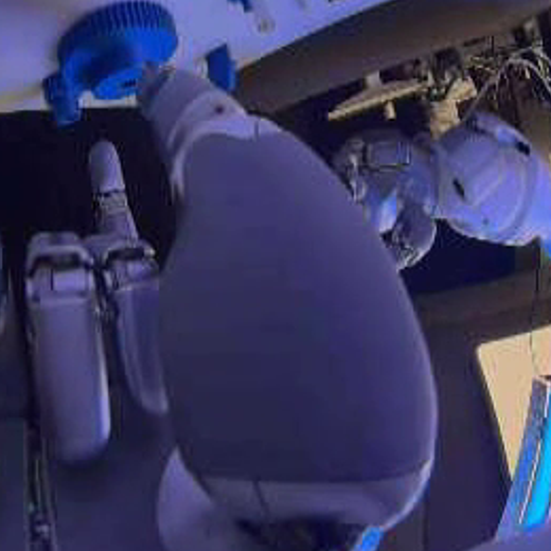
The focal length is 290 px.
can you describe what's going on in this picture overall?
it's a close-up view of robotic fingers and a big rounded hand or gripper part, with a toothed wheel at one fingertip near a pale surface. another robot hand or arm is on the right, with some wires behind it. the whole scene has a strong blue-purple tint.
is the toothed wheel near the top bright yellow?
no, it's blue
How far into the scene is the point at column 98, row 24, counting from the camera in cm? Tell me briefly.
7.8 cm from the camera.
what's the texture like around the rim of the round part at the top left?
its rim is lined with small, evenly spaced teeth or ridges.
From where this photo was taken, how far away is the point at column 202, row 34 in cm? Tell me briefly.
Its depth is about 14.0 cm.
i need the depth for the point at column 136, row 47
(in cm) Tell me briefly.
It's roughly 9.5 cm from the lens.
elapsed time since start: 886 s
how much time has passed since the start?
886 seconds have passed since the start.
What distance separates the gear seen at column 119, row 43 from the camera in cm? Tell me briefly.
8.8 cm from the camera.
